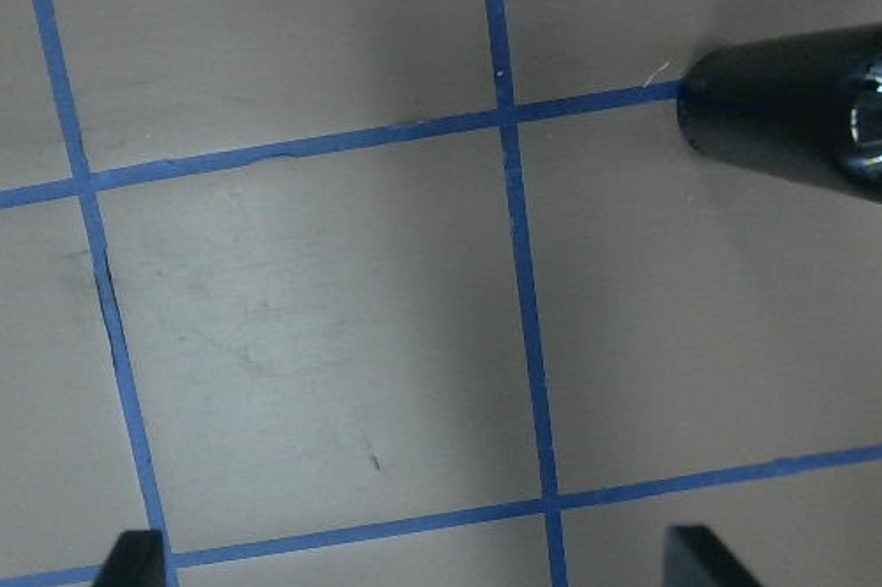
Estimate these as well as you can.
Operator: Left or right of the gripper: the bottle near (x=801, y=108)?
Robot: right
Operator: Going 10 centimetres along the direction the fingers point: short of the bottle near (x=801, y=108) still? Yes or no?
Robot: yes
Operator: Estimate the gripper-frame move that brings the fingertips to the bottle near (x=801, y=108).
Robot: 17.4 centimetres to the right, then 9.8 centimetres up, then 18.2 centimetres forward
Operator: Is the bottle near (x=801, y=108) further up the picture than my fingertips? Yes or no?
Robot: yes
